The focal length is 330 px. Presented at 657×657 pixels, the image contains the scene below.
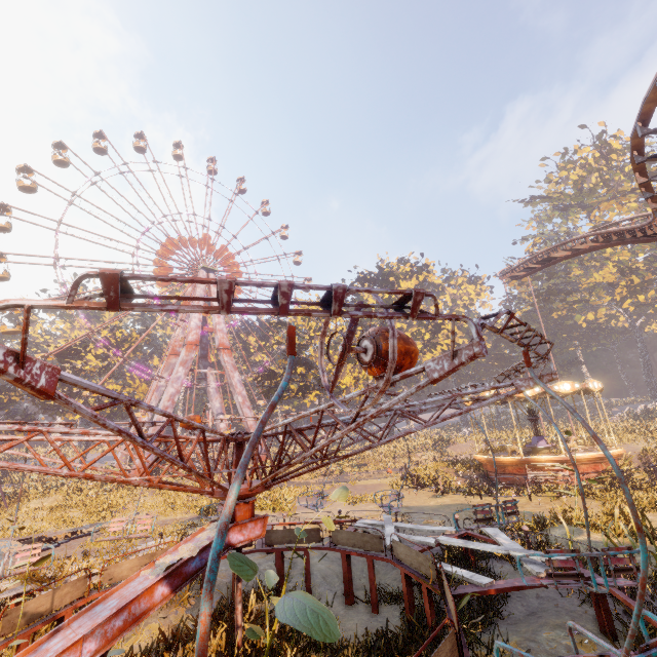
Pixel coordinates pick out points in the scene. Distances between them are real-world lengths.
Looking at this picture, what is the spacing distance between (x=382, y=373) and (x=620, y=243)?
64.4ft

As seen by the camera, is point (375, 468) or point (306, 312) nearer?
point (306, 312)

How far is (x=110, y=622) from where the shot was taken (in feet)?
12.5

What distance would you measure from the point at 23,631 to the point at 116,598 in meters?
2.89

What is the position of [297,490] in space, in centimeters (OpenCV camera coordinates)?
(-192, 991, 2012)

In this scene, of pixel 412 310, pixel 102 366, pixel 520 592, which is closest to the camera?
pixel 412 310

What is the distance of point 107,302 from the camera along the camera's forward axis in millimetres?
1518

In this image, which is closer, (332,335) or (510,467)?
(332,335)

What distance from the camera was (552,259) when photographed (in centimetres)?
2200

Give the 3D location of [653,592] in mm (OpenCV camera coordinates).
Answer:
(6116, 4976, 6184)

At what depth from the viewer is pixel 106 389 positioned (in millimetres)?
2172

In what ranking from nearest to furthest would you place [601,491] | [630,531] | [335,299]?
[335,299], [630,531], [601,491]

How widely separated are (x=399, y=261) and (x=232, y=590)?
5684cm

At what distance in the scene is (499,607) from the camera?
6680 millimetres

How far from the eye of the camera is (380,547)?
7.19 m

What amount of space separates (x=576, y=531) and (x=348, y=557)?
7591 mm

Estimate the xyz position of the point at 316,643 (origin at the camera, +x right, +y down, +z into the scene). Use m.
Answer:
(-0.20, 5.22, 5.45)

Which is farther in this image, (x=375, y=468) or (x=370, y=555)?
(x=375, y=468)

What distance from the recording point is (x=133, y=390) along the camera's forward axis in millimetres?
46469

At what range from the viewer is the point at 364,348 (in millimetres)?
2812

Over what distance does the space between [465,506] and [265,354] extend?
64057mm

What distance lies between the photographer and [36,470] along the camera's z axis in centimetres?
335

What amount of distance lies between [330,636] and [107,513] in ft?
75.5
